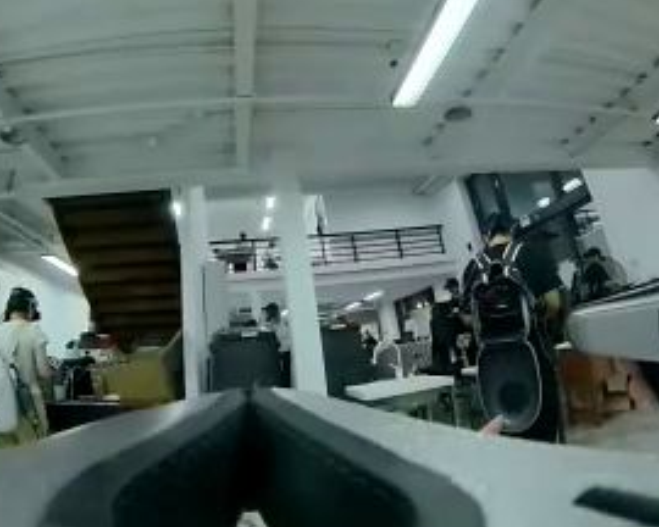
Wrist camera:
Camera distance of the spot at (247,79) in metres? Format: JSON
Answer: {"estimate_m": 2.06}
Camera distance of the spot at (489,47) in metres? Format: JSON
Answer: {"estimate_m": 2.38}
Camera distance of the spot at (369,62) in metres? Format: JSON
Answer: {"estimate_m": 2.35}
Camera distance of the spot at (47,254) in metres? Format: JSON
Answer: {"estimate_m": 3.97}
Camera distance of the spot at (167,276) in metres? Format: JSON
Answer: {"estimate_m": 4.04}
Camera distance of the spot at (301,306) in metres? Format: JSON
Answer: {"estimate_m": 2.93}
